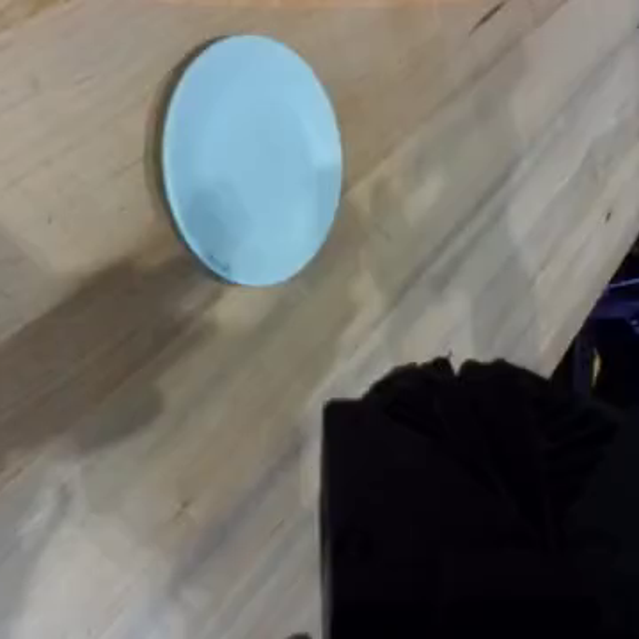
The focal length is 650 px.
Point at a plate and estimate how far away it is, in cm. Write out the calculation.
Pixel: (251, 134)
Endpoints: (252, 36), (252, 284)
Apparent size = 284 - 36 = 248 px
True size ≈ 11.3 cm
Depth = focal length × true size / apparent size = 650 × 11.3 / 248 = 29.6 cm
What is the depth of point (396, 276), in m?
0.415
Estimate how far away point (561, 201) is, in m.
0.599
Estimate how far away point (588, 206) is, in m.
0.651
